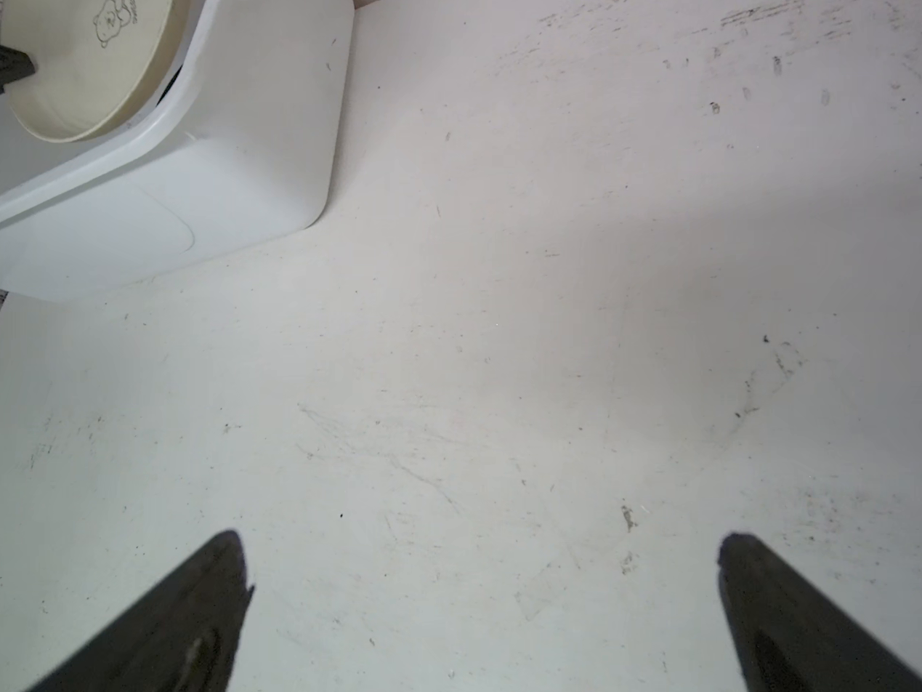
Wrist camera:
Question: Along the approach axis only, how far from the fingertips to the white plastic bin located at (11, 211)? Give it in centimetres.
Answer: Roughly 25 centimeters.

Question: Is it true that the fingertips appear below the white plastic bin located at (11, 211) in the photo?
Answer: Yes.

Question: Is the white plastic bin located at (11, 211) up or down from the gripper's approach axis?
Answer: Down.

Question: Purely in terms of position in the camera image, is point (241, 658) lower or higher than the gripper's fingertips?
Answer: Lower.

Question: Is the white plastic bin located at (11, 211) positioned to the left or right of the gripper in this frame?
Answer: Left.

